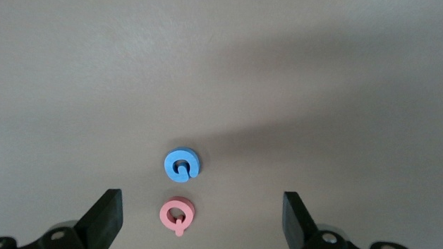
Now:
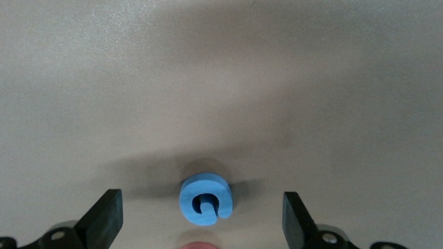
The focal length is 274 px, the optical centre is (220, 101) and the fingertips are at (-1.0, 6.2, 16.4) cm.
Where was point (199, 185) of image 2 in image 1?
[178, 154]
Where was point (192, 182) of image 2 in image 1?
[173, 151]
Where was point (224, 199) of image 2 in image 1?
[193, 164]
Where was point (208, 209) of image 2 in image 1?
[183, 170]
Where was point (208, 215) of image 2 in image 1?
[183, 175]
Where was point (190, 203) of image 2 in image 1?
[171, 166]
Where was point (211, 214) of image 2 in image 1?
[185, 174]
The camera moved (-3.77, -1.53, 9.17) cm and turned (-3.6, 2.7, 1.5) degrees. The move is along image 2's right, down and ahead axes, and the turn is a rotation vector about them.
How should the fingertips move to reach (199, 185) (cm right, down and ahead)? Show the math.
Match in image 1: (178, 154)
Lens distortion: small
Corrected for the turn = (178, 154) rotated by (3.6, -2.7, -1.5) degrees = (166, 138)
Disparity in y = 138 - 185 = -47 px
Pixels from centre = 138 - 101 = 37 px
Depth = (focal length * move down - pixels from centre * move ahead) / disparity = (274 * (-1.53) - 37 * 9.17) / (-47) = (-419.22 - 339.29) / (-47) = -758.51 / (-47) = 16.1 cm
Right of the camera = (x - centre x) * depth / focal length = (199 - 220) * 16.1 / 274 = -1.2 cm
Down from the camera = (y - centre y) * depth / focal length = (185 - 101) * 16.1 / 274 = 4.9 cm
Offset = (right, down, depth) - fingertips = (-1.2, 4.9, 16.1) - (-1.0, 6.2, 16.4) = (-0.2, -1.3, -0.3) cm
If I closed now, would that point be between the fingertips? maybe
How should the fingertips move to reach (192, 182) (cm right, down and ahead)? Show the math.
Match in image 1: (173, 151)
Lens distortion: small
Corrected for the turn = (173, 151) rotated by (3.6, -2.7, -1.5) degrees = (161, 135)
Disparity in y = 135 - 182 = -47 px
Pixels from centre = 135 - 101 = 34 px
Depth = (focal length * move down - pixels from centre * move ahead) / disparity = (274 * (-1.53) - 34 * 9.17) / (-47) = (-419.22 - 311.78) / (-47) = -731 / (-47) = 15.6 cm
Right of the camera = (x - centre x) * depth / focal length = (192 - 220) * 15.6 / 274 = -1.6 cm
Down from the camera = (y - centre y) * depth / focal length = (182 - 101) * 15.6 / 274 = 4.6 cm
Offset = (right, down, depth) - fingertips = (-1.6, 4.6, 15.6) - (-1.0, 6.2, 16.4) = (-0.6, -1.6, -0.8) cm
If I closed now, would that point be between the fingertips? maybe
